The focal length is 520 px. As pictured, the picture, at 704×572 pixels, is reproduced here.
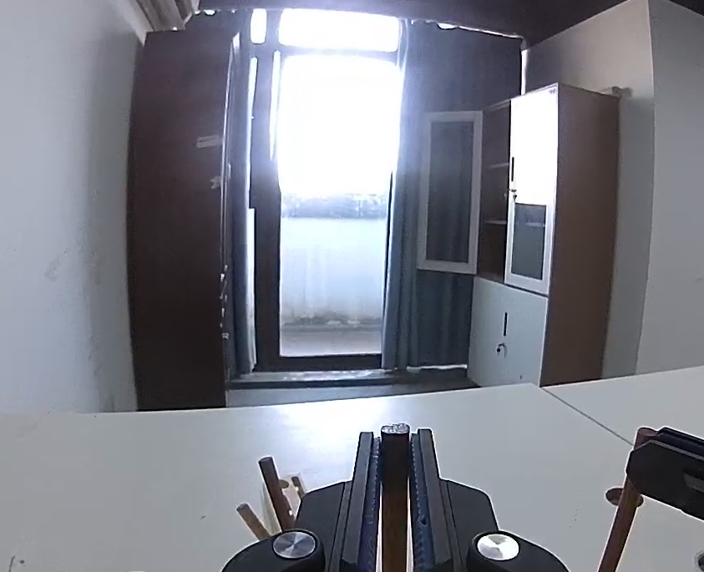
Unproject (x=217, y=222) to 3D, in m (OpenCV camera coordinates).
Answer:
(-0.589, -0.281, 2.186)

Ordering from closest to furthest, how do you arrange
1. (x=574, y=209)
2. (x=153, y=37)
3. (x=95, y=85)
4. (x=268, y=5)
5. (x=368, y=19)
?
(x=95, y=85), (x=153, y=37), (x=574, y=209), (x=268, y=5), (x=368, y=19)

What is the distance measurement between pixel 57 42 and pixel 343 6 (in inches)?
83.18

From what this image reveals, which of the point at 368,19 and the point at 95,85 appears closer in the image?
the point at 95,85

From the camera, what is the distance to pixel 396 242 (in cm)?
322.7

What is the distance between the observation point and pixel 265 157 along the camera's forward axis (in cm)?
317.7

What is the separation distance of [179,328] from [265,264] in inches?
43.92

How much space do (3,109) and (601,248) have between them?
249.7 cm

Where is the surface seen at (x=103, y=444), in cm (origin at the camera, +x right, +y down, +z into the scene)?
(-42.1, 25.6, 75.9)

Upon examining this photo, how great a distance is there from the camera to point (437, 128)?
10.084 ft

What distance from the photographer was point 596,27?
2.371m

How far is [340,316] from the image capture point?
3.499 metres

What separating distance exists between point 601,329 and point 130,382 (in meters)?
2.317

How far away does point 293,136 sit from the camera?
322.7cm

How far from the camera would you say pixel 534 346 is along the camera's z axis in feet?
8.022

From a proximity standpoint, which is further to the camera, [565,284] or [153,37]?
[565,284]

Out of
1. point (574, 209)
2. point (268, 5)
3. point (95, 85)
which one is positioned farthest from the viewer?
point (268, 5)

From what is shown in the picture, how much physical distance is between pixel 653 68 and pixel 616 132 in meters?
0.404

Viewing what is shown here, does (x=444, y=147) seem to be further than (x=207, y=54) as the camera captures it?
Yes

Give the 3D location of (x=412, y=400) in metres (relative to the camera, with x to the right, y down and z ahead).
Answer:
(0.120, 0.229, 1.007)

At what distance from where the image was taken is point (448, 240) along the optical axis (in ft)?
10.399

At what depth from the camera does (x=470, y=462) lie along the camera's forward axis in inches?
29.41

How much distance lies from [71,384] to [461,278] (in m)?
2.434
